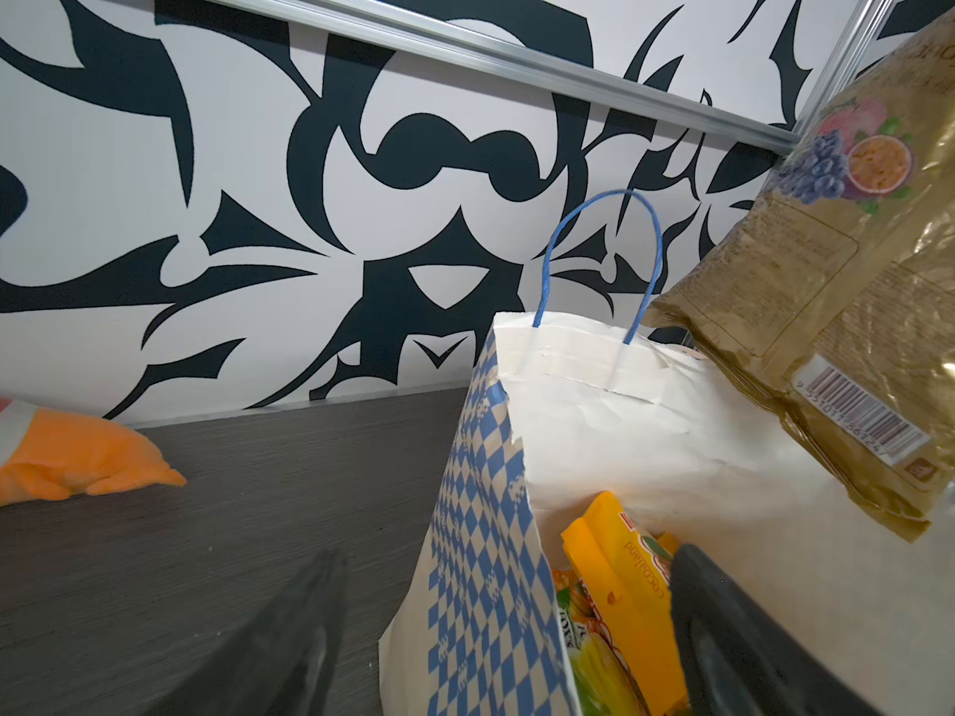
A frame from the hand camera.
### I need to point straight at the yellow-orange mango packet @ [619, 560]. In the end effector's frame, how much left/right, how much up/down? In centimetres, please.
It's 9.0 cm right and 18.8 cm down in the gripper's frame.

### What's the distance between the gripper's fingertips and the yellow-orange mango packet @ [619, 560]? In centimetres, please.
Around 25.2 cm, I'd say.

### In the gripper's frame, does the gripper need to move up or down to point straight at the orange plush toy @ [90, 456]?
For pointing at the orange plush toy @ [90, 456], the required vertical shift in the gripper's frame is down.

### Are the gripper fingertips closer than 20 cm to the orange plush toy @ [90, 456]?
nope

